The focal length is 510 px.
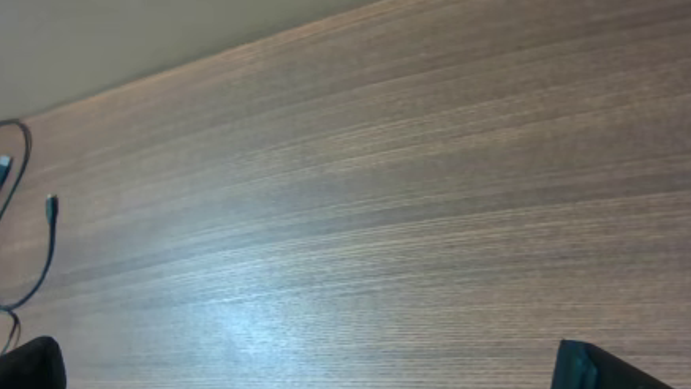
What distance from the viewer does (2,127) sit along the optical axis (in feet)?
2.306

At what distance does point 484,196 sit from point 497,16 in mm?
162

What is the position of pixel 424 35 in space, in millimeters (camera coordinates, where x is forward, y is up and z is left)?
(460, 143, -70)

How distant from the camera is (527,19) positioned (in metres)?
0.424

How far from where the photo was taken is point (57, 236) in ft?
1.869

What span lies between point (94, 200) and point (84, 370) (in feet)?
0.609

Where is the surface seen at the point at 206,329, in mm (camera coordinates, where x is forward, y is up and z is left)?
(446, -118, 122)

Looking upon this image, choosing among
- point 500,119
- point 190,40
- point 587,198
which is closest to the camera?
point 587,198

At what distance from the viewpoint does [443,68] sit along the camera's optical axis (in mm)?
441

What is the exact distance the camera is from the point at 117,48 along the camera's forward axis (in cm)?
56.2

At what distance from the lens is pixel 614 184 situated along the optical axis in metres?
0.355

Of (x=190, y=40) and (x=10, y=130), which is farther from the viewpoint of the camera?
(x=10, y=130)

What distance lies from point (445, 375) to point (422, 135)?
186 millimetres

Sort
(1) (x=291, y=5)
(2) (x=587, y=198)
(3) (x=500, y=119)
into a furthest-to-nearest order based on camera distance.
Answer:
(1) (x=291, y=5), (3) (x=500, y=119), (2) (x=587, y=198)

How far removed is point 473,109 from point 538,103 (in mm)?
48

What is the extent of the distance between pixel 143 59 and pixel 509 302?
1.554 feet

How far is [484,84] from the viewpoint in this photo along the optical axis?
1.375ft

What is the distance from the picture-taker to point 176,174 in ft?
1.727

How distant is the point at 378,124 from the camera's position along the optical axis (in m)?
0.447

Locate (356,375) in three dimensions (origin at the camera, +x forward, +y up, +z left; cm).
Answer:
(38.0, -13.2, -0.8)

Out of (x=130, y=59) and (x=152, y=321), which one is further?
(x=130, y=59)

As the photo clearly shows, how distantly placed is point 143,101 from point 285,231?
10.79 inches

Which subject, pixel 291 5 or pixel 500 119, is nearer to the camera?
pixel 500 119
